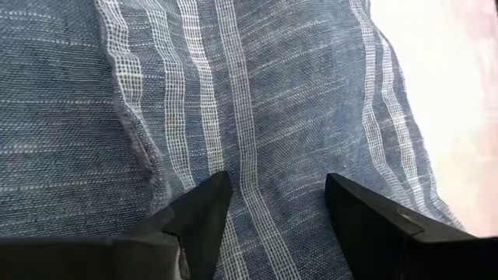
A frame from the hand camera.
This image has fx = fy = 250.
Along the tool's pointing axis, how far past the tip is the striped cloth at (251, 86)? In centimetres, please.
Roughly 1.4cm.
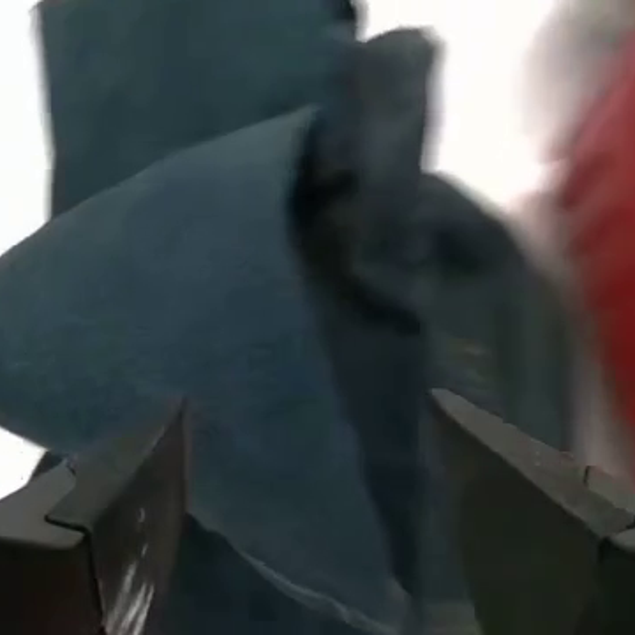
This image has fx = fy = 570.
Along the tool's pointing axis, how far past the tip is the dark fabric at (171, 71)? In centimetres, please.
Roughly 25.6cm.
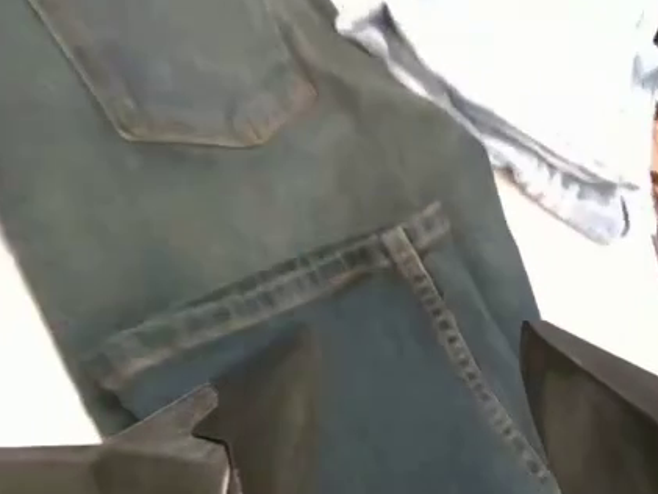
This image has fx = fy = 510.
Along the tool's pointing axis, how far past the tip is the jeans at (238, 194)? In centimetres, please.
Roughly 17.9cm.
